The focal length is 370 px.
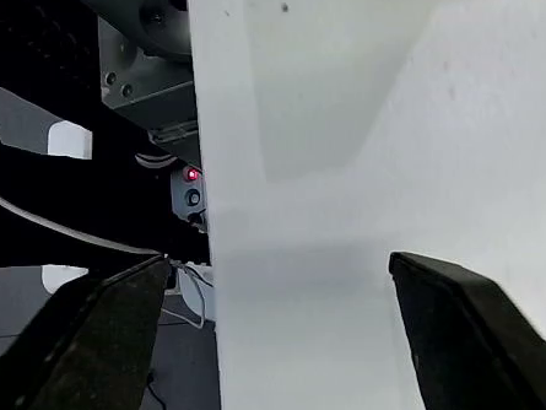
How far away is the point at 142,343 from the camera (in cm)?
8.5

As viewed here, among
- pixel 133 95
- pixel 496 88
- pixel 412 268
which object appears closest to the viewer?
pixel 412 268

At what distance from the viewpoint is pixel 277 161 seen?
138 mm

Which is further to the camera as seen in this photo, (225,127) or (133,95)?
(133,95)

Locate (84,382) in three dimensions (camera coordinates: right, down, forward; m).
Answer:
(-0.032, 0.030, 0.061)

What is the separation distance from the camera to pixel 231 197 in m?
0.142

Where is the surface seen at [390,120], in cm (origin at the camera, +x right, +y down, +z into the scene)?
(4.0, -2.8, 12.9)

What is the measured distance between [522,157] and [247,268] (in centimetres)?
9.7

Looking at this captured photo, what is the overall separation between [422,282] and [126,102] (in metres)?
0.279

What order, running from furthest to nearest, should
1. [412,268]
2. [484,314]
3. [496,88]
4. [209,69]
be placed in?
[209,69], [496,88], [412,268], [484,314]

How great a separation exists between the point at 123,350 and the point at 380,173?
0.094 m

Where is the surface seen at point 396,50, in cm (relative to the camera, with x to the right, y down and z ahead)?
(4.3, -5.3, 13.3)

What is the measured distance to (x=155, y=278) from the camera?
0.310 ft

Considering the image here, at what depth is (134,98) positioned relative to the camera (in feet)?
0.964

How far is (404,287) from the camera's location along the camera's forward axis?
9.0 centimetres

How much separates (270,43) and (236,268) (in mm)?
85

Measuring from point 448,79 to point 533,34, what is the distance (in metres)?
0.028

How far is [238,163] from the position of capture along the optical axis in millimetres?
144

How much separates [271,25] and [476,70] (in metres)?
0.075

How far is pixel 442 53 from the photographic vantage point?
5.07 inches

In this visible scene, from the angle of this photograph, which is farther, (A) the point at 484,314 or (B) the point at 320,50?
(B) the point at 320,50

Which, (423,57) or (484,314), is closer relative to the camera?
(484,314)

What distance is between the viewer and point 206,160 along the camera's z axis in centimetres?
14.8
